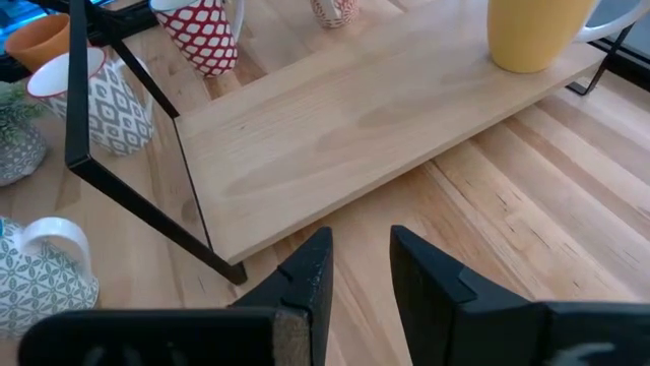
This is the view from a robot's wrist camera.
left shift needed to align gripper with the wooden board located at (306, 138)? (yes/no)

yes

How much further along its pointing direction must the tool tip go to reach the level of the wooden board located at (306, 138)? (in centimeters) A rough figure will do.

22 cm.

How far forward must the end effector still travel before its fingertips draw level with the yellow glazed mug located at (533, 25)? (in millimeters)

Something like 201 mm.

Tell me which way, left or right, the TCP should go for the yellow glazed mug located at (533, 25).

Right for the yellow glazed mug located at (533, 25).

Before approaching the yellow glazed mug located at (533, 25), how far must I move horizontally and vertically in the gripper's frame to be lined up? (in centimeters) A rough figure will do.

Go 16 cm right and 8 cm up.

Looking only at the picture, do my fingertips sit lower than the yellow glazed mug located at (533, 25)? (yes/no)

Yes.

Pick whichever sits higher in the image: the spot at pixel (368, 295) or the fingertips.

In the image, the fingertips appear higher than the spot at pixel (368, 295).

